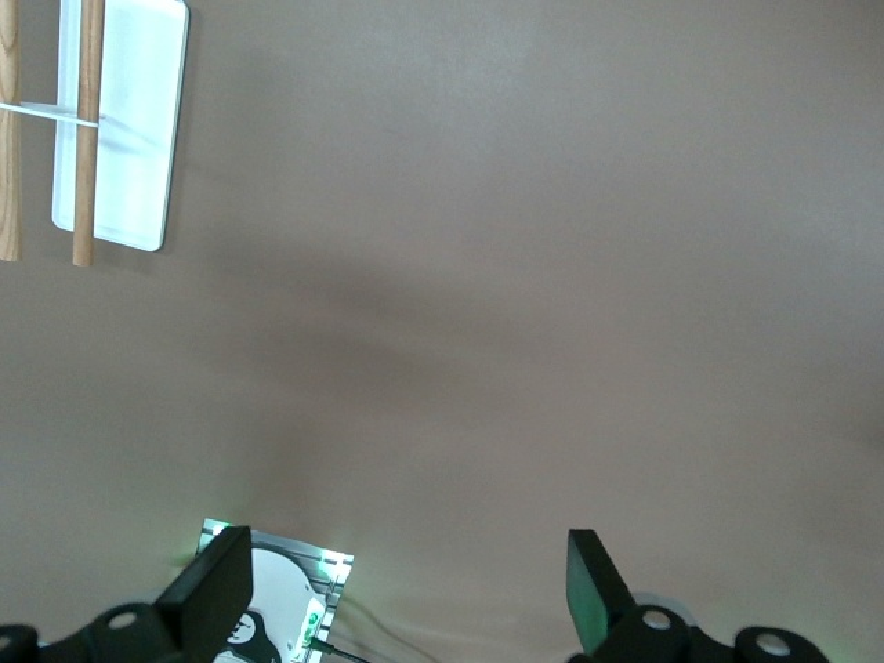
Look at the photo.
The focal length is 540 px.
Which way is the rack at <83, 123> from the hand, and how far along each of the hand's axes?
[A] right 0.273 m, down 0.207 m, forward 0.268 m
[B] right 0.273 m, up 0.207 m, forward 0.268 m
[C] left 0.273 m, down 0.207 m, forward 0.268 m
[D] left 0.273 m, up 0.207 m, forward 0.268 m
Answer: [D]
